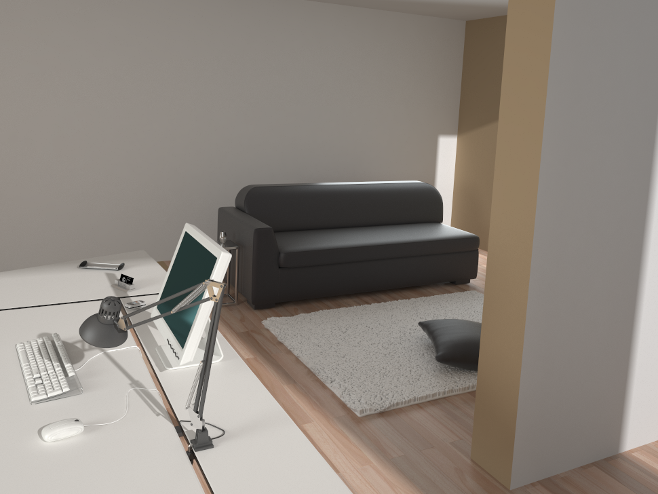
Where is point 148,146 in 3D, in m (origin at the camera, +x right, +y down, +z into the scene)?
(-1.69, -0.94, 5.51)

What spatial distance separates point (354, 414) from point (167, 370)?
4.72ft

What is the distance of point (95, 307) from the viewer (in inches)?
102

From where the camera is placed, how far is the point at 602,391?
2858 millimetres

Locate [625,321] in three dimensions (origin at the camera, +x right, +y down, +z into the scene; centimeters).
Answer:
(137, 34, 283)

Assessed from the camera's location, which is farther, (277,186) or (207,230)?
(207,230)

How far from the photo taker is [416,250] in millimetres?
5156

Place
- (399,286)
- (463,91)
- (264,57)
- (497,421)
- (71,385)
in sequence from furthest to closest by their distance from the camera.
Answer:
(463,91), (264,57), (399,286), (497,421), (71,385)

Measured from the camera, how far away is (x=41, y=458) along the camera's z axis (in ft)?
5.12

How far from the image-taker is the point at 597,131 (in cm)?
247

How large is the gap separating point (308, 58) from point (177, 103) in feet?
4.75

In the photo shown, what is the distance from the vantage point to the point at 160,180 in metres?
5.64

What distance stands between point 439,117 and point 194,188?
3.03 m

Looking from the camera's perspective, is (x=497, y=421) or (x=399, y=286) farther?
(x=399, y=286)

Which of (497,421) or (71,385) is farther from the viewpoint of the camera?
(497,421)

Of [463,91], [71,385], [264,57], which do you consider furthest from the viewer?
[463,91]

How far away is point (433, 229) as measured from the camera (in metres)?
5.56

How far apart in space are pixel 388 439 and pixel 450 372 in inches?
32.4

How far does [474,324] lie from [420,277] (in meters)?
1.32

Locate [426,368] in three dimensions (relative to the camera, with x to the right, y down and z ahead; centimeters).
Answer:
(59, 73, 375)

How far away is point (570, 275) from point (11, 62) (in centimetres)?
461

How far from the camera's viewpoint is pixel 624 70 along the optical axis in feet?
8.10

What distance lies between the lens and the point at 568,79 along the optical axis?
2.33 meters
